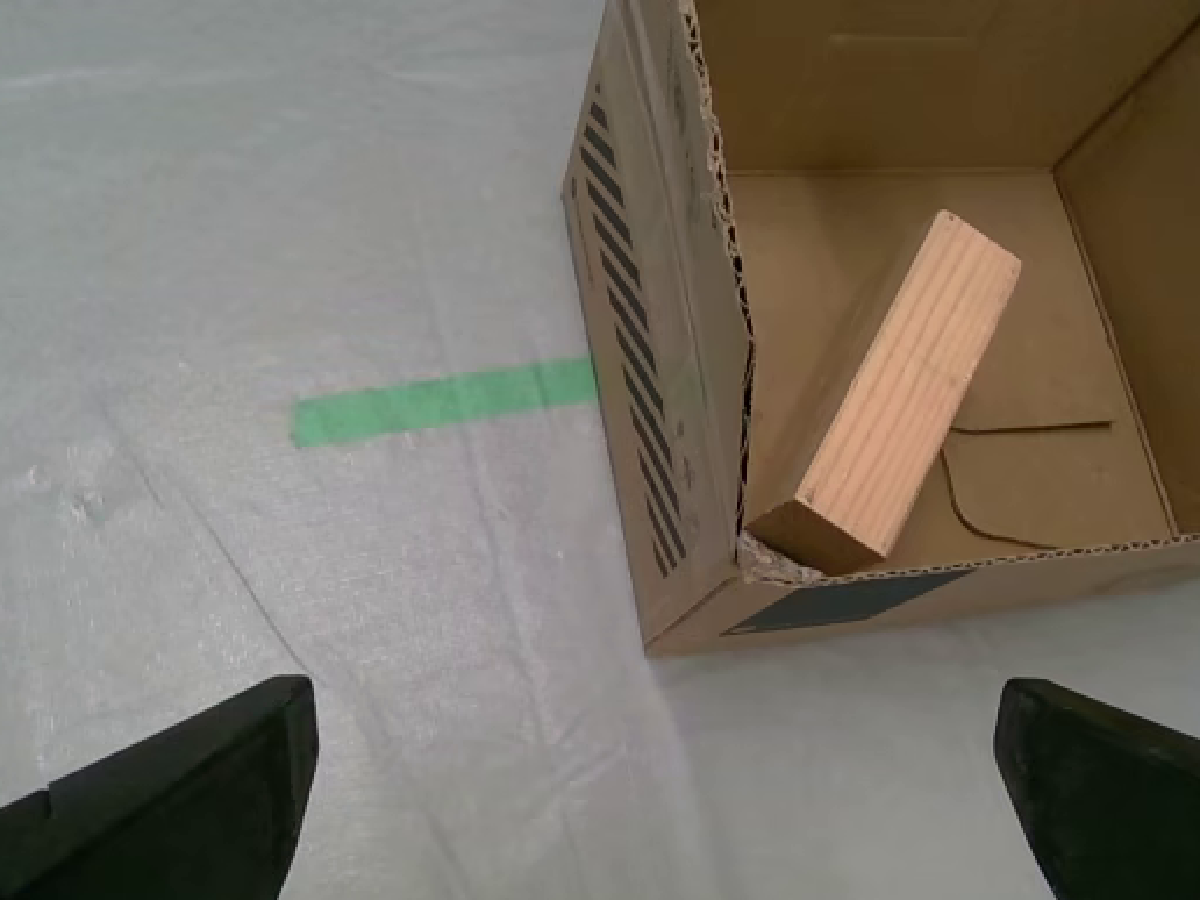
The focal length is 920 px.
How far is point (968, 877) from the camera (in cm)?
31.6
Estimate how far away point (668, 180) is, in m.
0.219
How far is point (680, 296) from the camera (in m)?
0.229
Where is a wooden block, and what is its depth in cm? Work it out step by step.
Position in the image: (901, 361)
Edge pixels: (804, 564), (966, 224)
Apparent size = √((966 - 804)² + (564 - 224)²) = 377 px
Actual size ≈ 12.8 cm
Distance from the camera = focal length · actual size / apparent size = 920 · 12.8 / 377 = 31.2 cm
